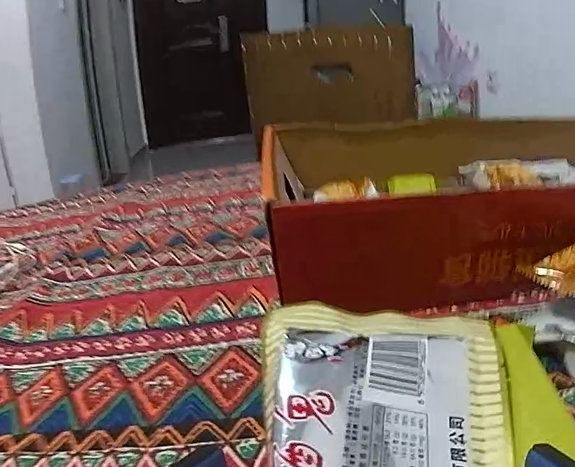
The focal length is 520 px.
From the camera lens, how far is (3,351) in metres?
0.294

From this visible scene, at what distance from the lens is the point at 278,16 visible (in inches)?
175.32

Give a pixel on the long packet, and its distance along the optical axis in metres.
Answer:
[381, 458], 0.147 metres

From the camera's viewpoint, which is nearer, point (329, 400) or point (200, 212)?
point (329, 400)

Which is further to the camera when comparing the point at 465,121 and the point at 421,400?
the point at 465,121

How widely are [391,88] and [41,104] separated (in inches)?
81.16

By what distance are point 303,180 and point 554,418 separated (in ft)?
1.147

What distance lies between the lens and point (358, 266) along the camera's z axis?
0.885ft

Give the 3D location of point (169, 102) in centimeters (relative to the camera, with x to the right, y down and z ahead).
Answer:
(-109.0, -120.7, 460.3)

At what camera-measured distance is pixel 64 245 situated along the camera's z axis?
0.452 m

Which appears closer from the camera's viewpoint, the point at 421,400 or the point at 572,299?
the point at 421,400

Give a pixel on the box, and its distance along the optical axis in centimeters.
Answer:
(493, 247), 26.8 centimeters

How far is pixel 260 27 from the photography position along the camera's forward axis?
4479 millimetres

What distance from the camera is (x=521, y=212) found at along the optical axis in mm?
260

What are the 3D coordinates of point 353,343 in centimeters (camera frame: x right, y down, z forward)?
(2.4, 4.0, 18.9)

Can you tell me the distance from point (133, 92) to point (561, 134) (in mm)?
4463

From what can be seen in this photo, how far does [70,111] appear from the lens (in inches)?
115.45

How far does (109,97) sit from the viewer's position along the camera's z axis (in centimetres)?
381.8

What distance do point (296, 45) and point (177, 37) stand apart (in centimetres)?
367.0
